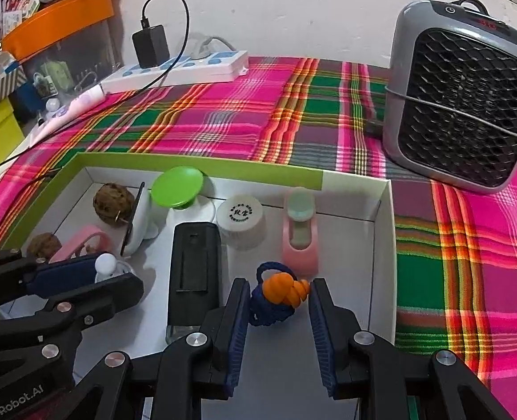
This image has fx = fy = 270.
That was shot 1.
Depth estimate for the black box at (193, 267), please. About 0.127 m
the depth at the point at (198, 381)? About 0.065 m
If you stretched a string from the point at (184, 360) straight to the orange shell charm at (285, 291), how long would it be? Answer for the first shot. About 0.054 m
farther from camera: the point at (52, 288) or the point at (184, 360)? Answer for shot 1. The point at (52, 288)
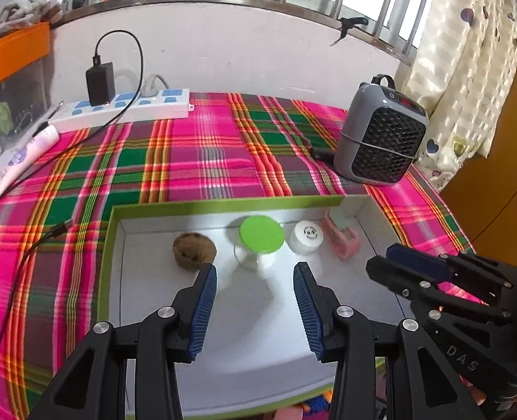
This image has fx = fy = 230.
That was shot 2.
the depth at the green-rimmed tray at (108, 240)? About 0.129 m
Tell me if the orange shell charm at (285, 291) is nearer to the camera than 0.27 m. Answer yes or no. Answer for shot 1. Yes
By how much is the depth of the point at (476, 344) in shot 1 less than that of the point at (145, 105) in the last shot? 0.185 m
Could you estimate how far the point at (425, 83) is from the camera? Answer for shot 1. About 0.133 m
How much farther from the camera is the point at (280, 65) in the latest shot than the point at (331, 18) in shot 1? 0.069 m
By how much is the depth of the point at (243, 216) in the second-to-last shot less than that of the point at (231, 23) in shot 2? 0.197 m
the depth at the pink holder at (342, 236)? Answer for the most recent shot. About 0.189 m
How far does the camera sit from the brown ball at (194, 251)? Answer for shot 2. About 0.149 m
